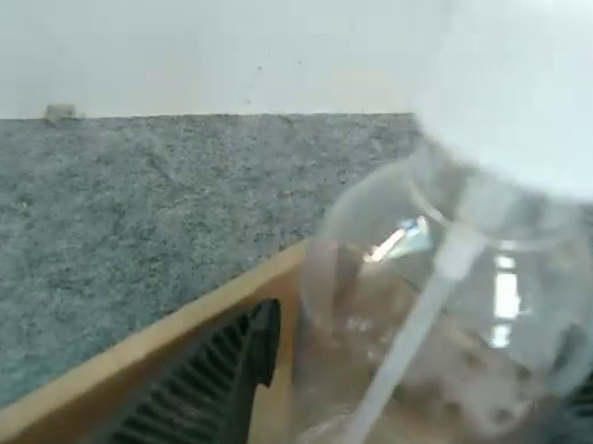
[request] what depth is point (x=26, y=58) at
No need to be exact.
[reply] 0.21m.
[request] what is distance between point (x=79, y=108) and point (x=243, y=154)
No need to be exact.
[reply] 0.07m.
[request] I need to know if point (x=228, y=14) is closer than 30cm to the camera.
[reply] Yep.
